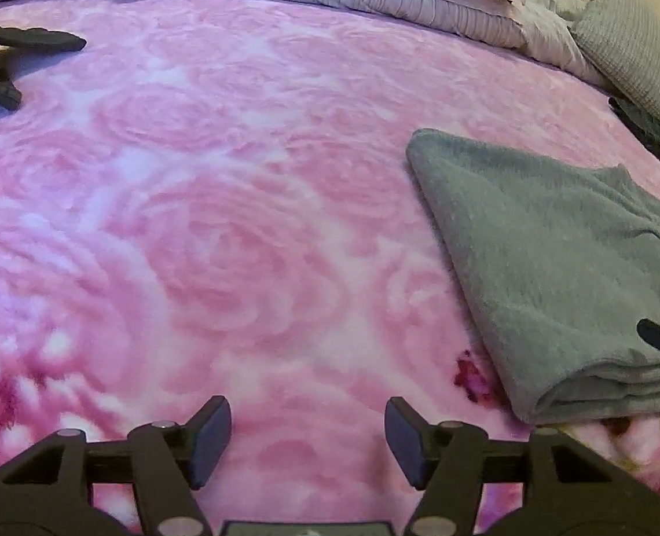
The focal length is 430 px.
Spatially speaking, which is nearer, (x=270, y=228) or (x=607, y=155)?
(x=270, y=228)

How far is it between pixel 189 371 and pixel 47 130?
0.802 feet

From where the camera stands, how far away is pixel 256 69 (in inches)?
16.21

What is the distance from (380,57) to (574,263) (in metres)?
0.394

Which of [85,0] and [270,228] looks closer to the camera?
[270,228]

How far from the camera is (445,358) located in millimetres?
207

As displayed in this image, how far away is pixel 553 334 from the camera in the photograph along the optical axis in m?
0.193

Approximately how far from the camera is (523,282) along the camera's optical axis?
0.231 metres

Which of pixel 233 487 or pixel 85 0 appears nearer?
pixel 233 487

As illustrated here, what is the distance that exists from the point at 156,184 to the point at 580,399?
0.883 feet

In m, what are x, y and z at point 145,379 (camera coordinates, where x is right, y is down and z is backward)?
(-0.074, 0.044, -0.160)

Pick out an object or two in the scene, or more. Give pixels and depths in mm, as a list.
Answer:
- grey pillow (633, 43): 780 mm
- pink rose-patterned blanket (204, 223): 232 mm

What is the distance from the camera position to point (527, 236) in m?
0.266

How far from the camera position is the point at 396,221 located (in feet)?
0.893

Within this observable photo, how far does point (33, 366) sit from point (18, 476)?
10.1 centimetres

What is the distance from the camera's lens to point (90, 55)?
39.1 cm

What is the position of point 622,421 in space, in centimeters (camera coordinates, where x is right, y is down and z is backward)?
(17.6, 8.6, -20.5)

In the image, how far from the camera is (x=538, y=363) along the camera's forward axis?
0.184 m
